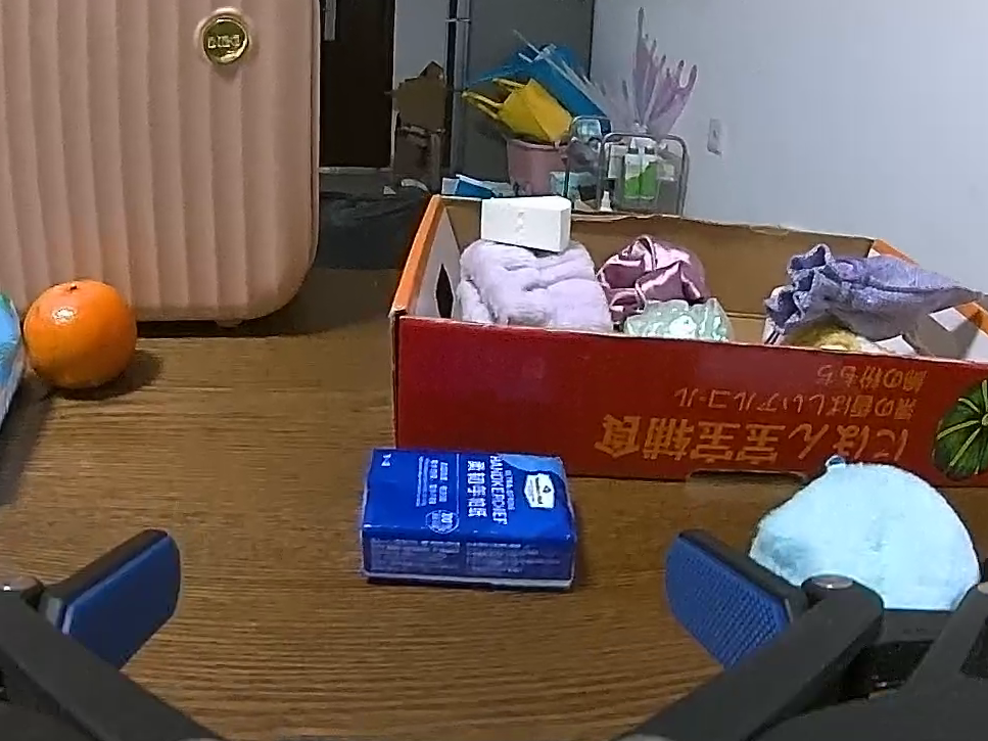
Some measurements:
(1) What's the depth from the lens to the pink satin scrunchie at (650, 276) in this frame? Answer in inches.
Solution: 16.3 inches
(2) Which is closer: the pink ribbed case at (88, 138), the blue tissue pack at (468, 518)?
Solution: the blue tissue pack
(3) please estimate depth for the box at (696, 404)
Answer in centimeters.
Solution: 30.1 centimeters
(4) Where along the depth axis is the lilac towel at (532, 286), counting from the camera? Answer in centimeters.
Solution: 32.5 centimeters
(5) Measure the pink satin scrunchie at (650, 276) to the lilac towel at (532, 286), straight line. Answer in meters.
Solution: 0.121 meters
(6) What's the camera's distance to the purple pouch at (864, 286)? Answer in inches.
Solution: 12.6 inches
